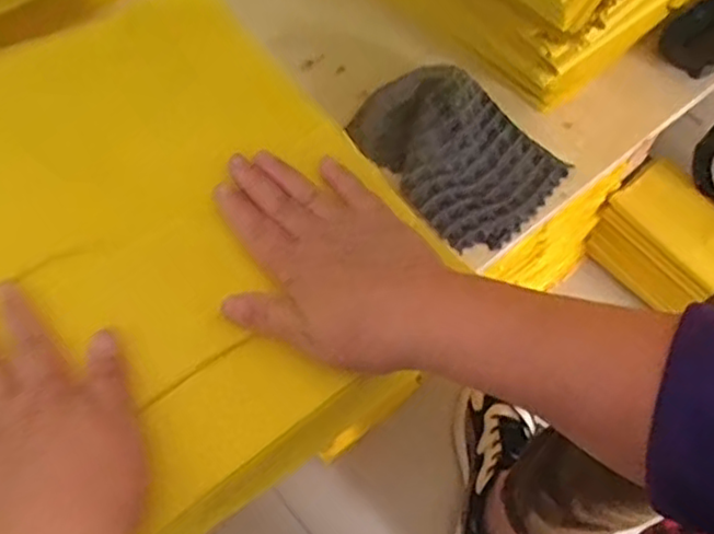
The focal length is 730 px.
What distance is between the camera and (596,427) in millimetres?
319

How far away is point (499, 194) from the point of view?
0.506 metres

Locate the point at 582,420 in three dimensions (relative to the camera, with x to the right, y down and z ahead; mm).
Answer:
(100, 68, 322)

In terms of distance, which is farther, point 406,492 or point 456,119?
point 406,492

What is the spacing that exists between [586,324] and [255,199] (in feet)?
0.638

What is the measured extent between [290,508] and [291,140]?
504 millimetres

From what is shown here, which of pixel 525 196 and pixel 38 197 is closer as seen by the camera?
pixel 38 197

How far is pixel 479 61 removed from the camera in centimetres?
58.0

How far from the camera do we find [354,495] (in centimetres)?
81.7

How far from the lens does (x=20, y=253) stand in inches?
16.73

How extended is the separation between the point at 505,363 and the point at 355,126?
0.851 feet

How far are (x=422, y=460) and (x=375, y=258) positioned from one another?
0.720 metres

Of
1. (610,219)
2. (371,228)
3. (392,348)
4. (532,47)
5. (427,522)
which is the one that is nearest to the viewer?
(392,348)

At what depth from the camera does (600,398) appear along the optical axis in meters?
0.315

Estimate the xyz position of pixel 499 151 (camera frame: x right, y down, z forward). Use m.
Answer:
(0.103, -0.083, 0.525)

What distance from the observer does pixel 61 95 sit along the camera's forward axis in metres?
0.442

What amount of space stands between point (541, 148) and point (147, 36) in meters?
0.285

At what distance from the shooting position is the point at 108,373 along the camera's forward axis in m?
0.354

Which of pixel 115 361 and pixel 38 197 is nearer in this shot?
pixel 115 361

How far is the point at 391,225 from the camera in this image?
400 millimetres

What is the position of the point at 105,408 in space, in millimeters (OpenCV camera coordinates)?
(-119, 67, 343)

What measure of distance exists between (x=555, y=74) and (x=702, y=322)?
230mm

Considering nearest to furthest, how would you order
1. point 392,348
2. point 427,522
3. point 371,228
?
point 392,348, point 371,228, point 427,522
